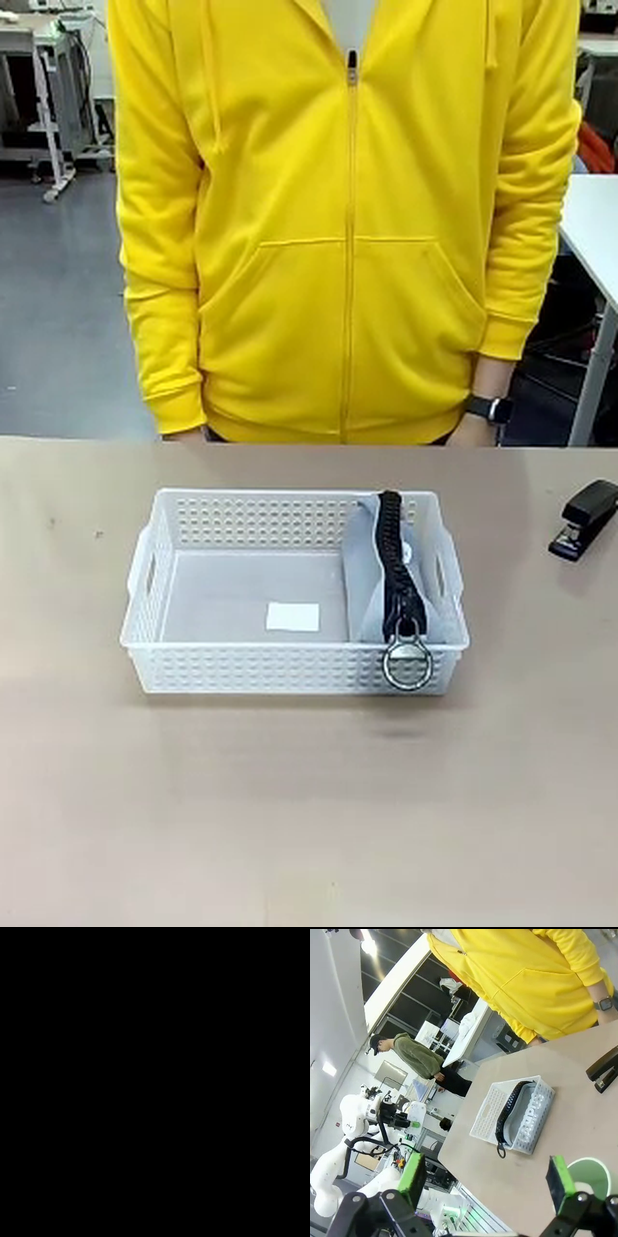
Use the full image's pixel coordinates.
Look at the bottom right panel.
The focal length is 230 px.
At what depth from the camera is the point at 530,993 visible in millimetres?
665

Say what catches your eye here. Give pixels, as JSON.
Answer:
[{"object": "cup", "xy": [597, 1186]}]

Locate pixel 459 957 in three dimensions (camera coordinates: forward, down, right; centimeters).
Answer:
(72.2, -42.8, -1.6)

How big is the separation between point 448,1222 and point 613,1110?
871mm

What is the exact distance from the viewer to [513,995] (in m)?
0.706

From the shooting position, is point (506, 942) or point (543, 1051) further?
point (543, 1051)

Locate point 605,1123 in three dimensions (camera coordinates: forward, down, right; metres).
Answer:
(0.435, 0.086, 0.304)

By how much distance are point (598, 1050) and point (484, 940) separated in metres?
0.449

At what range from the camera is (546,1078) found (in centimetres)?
76.6

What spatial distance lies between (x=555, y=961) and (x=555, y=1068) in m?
0.344

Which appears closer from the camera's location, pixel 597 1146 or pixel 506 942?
pixel 597 1146

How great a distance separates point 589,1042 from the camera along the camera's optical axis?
1.998 feet

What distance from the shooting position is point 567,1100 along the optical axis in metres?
0.608

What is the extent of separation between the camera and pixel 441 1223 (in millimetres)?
961

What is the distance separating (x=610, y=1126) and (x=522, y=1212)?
332 millimetres

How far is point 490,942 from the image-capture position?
591mm

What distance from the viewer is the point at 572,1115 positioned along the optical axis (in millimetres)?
557

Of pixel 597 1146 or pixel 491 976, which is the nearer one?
pixel 597 1146
